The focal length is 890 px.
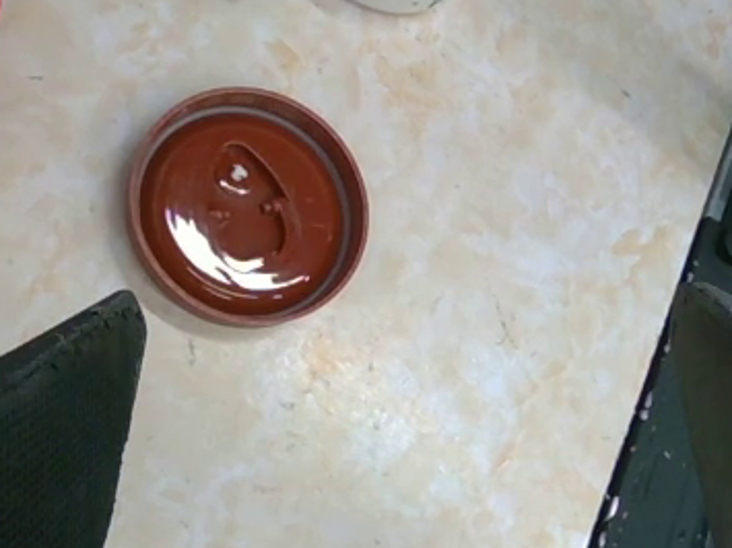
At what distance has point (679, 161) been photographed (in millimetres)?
580

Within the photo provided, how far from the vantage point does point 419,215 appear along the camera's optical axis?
19.00 inches

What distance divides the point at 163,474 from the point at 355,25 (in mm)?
261

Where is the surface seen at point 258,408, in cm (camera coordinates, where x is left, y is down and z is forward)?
(4.9, 6.1, 41.9)

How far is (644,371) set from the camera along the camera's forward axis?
520mm

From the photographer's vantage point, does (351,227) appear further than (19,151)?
Yes

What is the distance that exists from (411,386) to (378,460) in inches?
1.60

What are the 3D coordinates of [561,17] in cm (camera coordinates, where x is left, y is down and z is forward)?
(-12.9, -16.9, 56.8)

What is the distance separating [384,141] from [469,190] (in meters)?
0.06

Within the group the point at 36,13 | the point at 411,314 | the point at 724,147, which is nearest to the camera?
the point at 36,13

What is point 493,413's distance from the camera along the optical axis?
471 millimetres

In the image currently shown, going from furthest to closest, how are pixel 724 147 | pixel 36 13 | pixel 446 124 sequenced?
pixel 724 147 > pixel 446 124 > pixel 36 13

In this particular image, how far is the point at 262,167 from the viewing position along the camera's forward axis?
0.44m

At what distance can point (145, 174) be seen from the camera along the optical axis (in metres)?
0.42

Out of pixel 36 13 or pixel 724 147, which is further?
pixel 724 147

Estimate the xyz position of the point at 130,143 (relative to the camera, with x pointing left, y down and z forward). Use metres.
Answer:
(0.111, -0.063, 0.425)

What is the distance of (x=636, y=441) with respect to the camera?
1.649ft

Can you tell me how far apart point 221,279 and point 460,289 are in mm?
134

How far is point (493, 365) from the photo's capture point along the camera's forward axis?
478mm

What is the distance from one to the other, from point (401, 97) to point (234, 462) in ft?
0.71

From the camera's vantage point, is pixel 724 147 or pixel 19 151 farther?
pixel 724 147

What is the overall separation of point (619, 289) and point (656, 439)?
0.290ft

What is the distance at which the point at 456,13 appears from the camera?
0.53 metres
